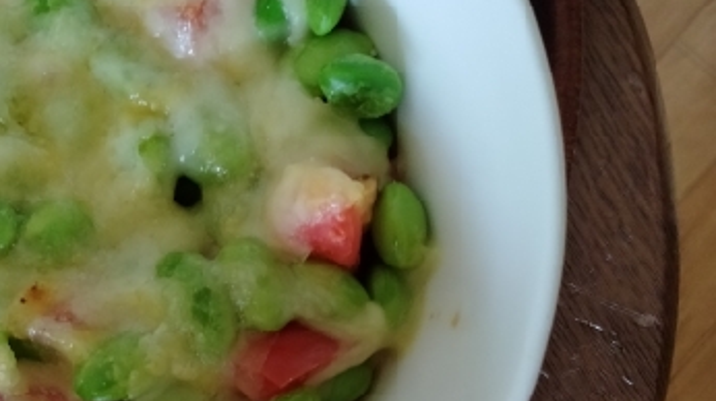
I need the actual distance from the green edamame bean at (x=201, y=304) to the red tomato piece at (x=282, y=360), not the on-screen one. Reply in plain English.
Straight-line distance, the green edamame bean at (x=201, y=304) to the red tomato piece at (x=282, y=360): 1.7 cm.
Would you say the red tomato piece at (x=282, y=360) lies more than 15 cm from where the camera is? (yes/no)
Yes
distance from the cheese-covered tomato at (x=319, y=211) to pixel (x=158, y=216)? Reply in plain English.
Measured point to point, the cheese-covered tomato at (x=319, y=211) and pixel (x=158, y=216) are 3.0 cm apart.
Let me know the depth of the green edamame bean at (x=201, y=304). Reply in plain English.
From the lens, the green edamame bean at (x=201, y=304) is about 29.0 cm away.
